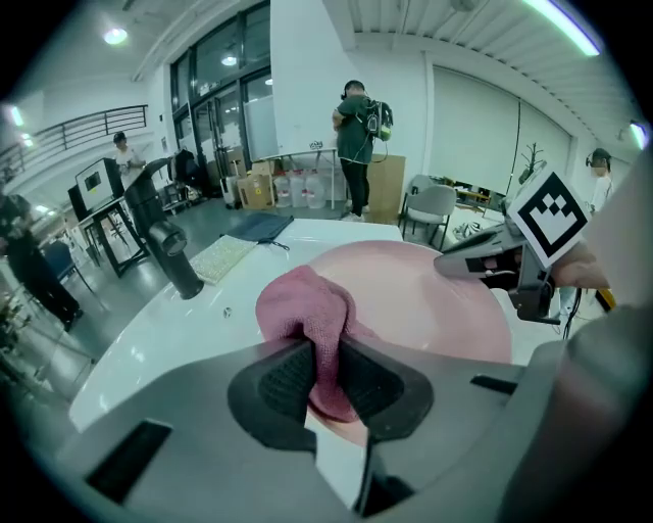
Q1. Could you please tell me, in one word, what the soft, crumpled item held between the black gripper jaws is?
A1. Cloth

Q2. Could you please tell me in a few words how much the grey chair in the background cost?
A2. I can't tell from the photo.

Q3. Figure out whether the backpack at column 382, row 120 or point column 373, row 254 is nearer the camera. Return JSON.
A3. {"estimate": "point column 373, row 254"}

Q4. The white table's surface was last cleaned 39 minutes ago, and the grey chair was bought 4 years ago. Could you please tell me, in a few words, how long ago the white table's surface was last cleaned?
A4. 39 minutes ago

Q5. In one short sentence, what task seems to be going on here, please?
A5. A pink plate or dish seems to be being wiped with a pink cloth.

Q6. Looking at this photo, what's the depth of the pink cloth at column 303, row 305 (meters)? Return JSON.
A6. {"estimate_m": 0.10}

